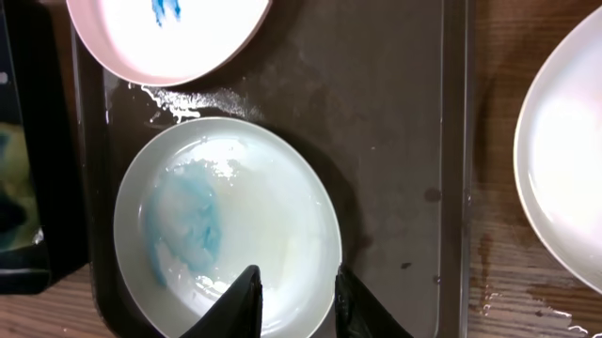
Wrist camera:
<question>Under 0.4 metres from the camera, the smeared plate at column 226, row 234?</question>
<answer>yes</answer>
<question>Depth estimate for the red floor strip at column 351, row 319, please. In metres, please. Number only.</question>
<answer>can't see any red floor strip</answer>
